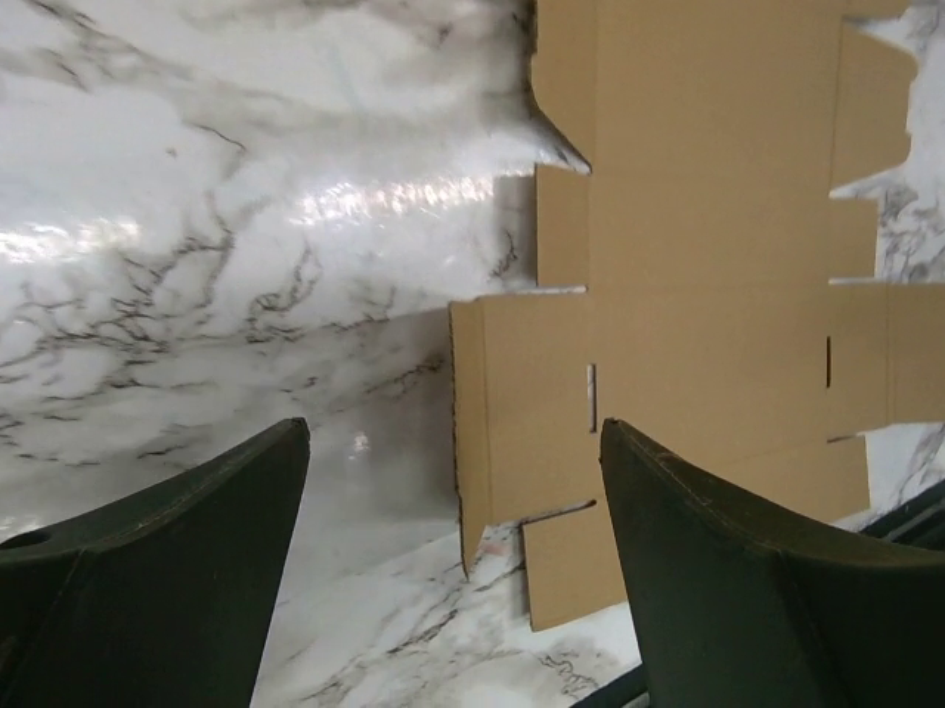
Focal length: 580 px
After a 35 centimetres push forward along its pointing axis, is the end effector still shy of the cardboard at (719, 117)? Nope
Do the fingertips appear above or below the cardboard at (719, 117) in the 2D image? Below
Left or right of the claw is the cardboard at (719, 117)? Right
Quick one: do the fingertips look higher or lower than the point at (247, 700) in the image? Higher
